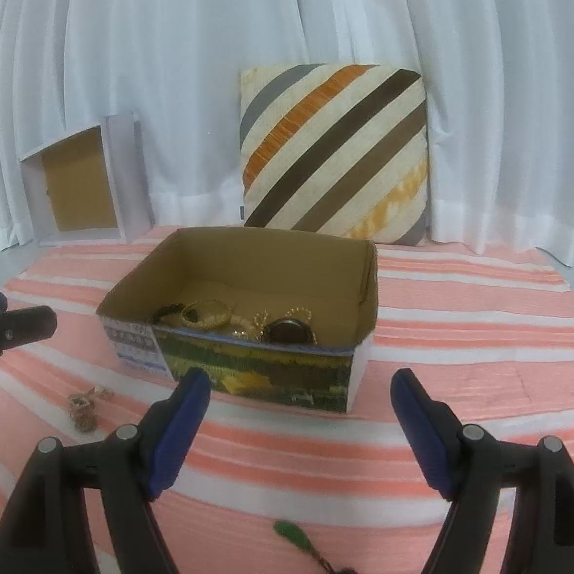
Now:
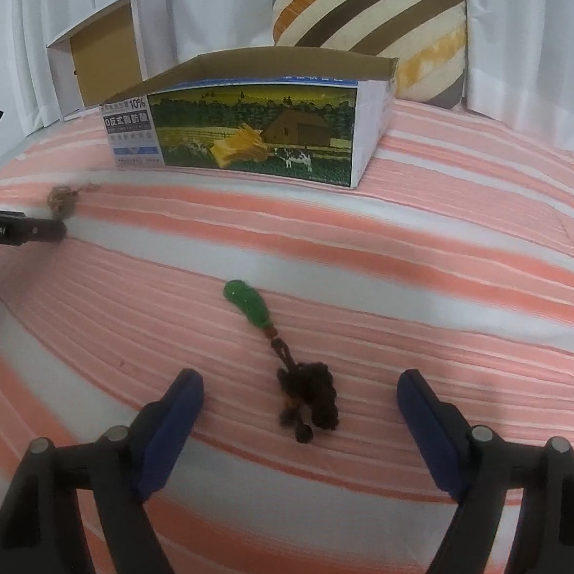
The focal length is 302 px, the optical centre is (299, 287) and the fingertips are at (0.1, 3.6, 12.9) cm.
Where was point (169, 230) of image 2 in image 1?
[207, 469]
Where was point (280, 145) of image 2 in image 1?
[286, 387]
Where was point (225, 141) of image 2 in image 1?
[235, 378]
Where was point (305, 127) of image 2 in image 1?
[308, 378]
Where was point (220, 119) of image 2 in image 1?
[229, 364]
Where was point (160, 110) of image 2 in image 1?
[167, 344]
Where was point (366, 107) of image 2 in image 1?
[358, 362]
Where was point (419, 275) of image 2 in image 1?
[417, 490]
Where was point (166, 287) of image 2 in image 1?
[226, 527]
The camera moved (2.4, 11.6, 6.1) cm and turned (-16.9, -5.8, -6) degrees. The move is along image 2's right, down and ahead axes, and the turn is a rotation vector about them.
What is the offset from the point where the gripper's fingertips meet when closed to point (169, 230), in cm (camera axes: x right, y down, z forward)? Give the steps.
In image 1: (207, 469)
Lens distortion: too large to triangulate
Estimated depth ≈ 19.0 cm
Right of the camera ≈ -8.9 cm
Down from the camera ≈ -3.9 cm
Offset = (right, down, depth) − fingertips = (-8.9, -3.9, 19.0) − (0.1, 3.6, 12.9) = (-9.0, -7.5, 6.1) cm
Between the fingers? no
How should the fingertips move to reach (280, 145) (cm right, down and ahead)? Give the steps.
In image 1: (286, 387)
Lens distortion: too large to triangulate
Estimated depth ≈ 20.6 cm
Right of the camera ≈ -1.4 cm
Down from the camera ≈ -10.5 cm
Offset = (right, down, depth) − fingertips = (-1.4, -10.5, 20.6) − (0.1, 3.6, 12.9) = (-1.5, -14.1, 7.7) cm
Between the fingers? no
